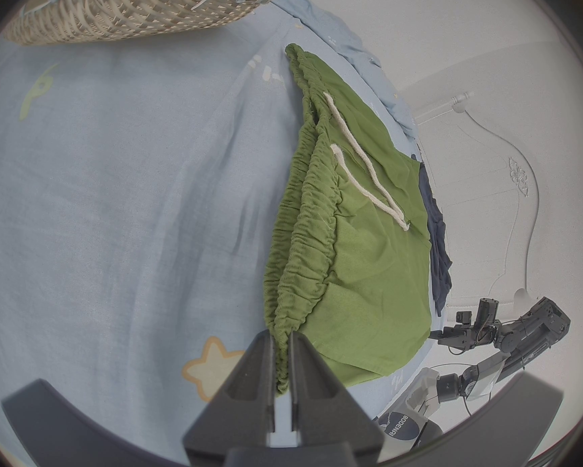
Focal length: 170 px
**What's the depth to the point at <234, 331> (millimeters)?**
roughly 84 millimeters

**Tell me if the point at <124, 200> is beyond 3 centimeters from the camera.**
yes

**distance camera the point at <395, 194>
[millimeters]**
roughly 214 millimeters

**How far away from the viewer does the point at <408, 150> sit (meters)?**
roughly 0.645 meters

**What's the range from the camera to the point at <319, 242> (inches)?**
roughly 4.0 inches

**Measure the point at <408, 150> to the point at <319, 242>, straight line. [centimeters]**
roughly 82.5 centimeters

